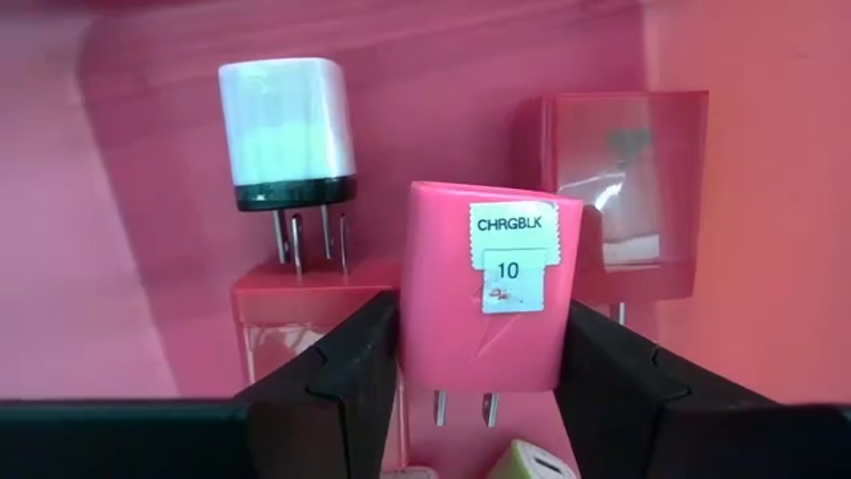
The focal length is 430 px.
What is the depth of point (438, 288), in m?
0.080
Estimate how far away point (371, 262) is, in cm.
12.8
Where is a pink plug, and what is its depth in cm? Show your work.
Location: (492, 234)
Opposite edges: (477, 390), (497, 188)
Size in pixels = √((497 - 477)² + (390 - 188)²) = 203 px
Physical size ≈ 3.9 cm
Distance from the camera = focal length × physical size / size in pixels = 430 × 3.9 / 203 = 8.3 cm
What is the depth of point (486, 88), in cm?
12.6
